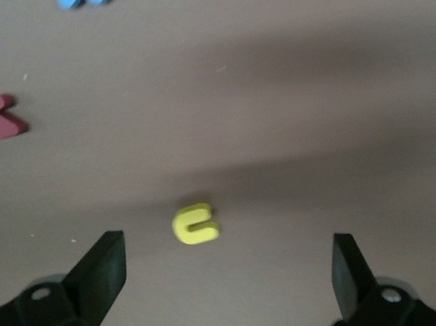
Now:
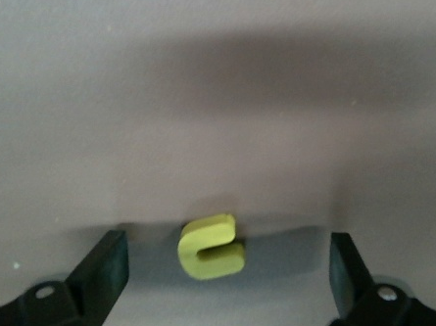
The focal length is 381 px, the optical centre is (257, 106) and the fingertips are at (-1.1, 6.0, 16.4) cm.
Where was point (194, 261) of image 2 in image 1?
[184, 232]
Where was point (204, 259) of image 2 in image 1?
[191, 230]
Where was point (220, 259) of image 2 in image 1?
[203, 230]
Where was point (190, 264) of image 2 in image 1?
[183, 233]
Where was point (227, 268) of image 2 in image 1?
[209, 236]
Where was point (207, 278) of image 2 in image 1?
[193, 243]
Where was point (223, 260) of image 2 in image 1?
[205, 230]
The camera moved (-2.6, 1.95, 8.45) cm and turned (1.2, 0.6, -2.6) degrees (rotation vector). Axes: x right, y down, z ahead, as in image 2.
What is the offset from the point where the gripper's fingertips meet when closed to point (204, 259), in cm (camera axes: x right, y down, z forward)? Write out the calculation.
Same point in image 1: (191, 230)
Lens distortion: small
With the camera's turn undone = (191, 230) rotated by (-1.2, -0.6, 2.6) degrees = (181, 236)
Parallax in x = 181 - 204 = -23 px
Pixels from centre = 181 - 257 = -76 px
Depth = (focal length · move right - pixels from centre · move ahead) / parallax = (381 · (-2.6) - (-76) · 8.45) / (-23) = (-990.6 - (-642.2)) / (-23) = -348.4 / (-23) = 15.1 cm
Right of the camera = (x - centre x) · depth / focal length = (204 - 257) · 15.1 / 381 = -2.1 cm
Down from the camera = (y - centre y) · depth / focal length = (259 - 106) · 15.1 / 381 = 6.1 cm
From the fingertips = (right, down, depth) - fingertips = (-2.1, 6.1, 15.1) - (-1.1, 6.0, 16.4) = (-1.0, 0.1, -1.3) cm
Would the fingertips close on that exact spot? yes
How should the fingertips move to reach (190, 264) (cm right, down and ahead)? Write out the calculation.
Same point in image 1: (183, 233)
Lens distortion: small
With the camera's turn undone = (183, 233) rotated by (-1.2, -0.6, 2.6) degrees = (172, 239)
Parallax in y = 239 - 264 = -25 px
Pixels from centre = 239 - 106 = 133 px
Depth = (focal length · move down - pixels from centre · move ahead) / parallax = (381 · 1.95 - 133 · 8.45) / (-25) = (742.95 - 1123.85) / (-25) = -380.9 / (-25) = 15.2 cm
Right of the camera = (x - centre x) · depth / focal length = (190 - 257) · 15.2 / 381 = -2.7 cm
Down from the camera = (y - centre y) · depth / focal length = (264 - 106) · 15.2 / 381 = 6.3 cm
From the fingertips = (right, down, depth) - fingertips = (-2.7, 6.3, 15.2) - (-1.1, 6.0, 16.4) = (-1.6, 0.3, -1.2) cm
Would the fingertips close on that exact spot? yes
